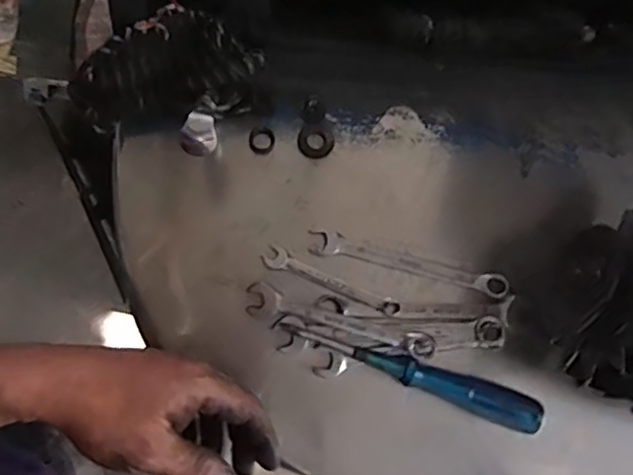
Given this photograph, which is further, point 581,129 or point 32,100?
point 32,100

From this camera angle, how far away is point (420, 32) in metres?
0.55

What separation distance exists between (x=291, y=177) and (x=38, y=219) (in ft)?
3.25

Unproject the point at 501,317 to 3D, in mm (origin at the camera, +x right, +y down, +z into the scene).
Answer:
(140, 60, 493)

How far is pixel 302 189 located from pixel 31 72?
0.52m

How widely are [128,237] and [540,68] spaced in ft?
1.25

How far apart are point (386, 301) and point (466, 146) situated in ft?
0.48

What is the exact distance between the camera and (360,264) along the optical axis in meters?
0.48

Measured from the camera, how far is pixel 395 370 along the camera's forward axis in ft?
1.53

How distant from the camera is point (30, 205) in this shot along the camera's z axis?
1.29 m

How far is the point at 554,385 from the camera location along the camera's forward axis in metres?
0.51

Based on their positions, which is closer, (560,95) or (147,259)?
(147,259)

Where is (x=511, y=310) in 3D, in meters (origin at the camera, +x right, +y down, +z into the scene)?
(0.148, 0.055, 0.495)

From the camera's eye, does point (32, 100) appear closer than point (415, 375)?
No

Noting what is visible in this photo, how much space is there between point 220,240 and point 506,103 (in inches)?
10.50

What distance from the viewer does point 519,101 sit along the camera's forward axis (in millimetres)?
532

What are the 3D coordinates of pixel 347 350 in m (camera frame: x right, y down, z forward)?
(0.021, 0.084, 0.468)

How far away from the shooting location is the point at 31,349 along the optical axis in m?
0.35

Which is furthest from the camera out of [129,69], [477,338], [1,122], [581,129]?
[1,122]

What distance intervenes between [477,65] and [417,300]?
0.680ft

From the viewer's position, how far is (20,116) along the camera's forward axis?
121.6 cm

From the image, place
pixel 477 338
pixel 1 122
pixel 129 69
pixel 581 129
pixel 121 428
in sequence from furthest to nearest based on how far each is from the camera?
pixel 1 122 → pixel 581 129 → pixel 477 338 → pixel 129 69 → pixel 121 428

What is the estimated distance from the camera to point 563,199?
52.1cm
